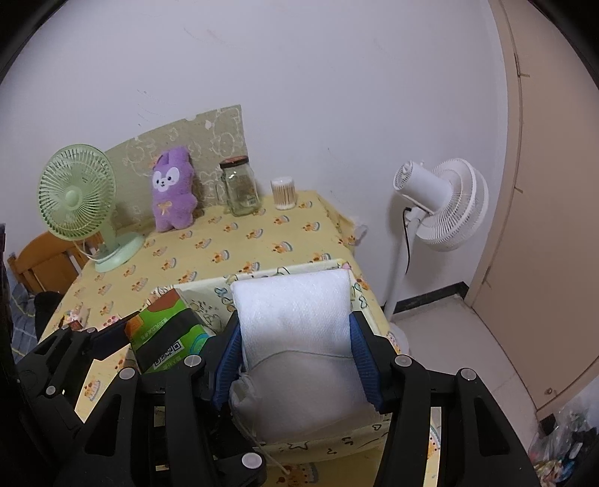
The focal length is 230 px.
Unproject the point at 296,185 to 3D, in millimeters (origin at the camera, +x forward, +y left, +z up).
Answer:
(671, 3, 217)

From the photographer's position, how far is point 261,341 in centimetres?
10.4

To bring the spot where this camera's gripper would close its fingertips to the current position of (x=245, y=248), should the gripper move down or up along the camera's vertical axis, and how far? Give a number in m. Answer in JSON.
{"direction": "up", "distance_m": 0.055}

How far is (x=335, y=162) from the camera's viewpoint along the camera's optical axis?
0.645 m

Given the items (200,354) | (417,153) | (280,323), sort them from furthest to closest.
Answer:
(417,153) > (280,323) > (200,354)

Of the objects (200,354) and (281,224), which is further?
(281,224)

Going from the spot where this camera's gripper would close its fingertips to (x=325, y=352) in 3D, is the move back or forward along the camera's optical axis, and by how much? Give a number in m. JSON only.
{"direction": "back", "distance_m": 0.024}

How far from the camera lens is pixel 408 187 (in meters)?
0.536

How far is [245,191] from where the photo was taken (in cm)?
53.6

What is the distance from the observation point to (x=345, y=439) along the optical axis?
0.091 m

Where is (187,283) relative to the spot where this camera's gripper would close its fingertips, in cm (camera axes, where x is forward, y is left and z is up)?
(7.8, 10.9, 1.2)

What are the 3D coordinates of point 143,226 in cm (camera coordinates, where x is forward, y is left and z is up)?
(61.2, 49.2, 10.2)

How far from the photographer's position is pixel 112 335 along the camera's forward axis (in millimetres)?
110

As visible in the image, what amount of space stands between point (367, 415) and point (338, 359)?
32 mm

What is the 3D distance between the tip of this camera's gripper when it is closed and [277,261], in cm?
26.7

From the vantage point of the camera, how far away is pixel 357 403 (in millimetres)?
86

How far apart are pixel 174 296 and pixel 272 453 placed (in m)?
0.116

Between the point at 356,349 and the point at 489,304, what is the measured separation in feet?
4.298

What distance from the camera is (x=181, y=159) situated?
0.519 m

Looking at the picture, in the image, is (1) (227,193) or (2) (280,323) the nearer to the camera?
(2) (280,323)

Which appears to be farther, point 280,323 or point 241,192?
point 241,192

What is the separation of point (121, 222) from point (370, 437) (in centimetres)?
86.6

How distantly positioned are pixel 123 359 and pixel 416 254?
1047mm

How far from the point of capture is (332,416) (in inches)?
3.25

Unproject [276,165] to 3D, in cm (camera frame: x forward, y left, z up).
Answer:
(62.8, 6.1, 26.6)

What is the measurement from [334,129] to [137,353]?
67.4cm

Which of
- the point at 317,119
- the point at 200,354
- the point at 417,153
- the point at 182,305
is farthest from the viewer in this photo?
the point at 417,153
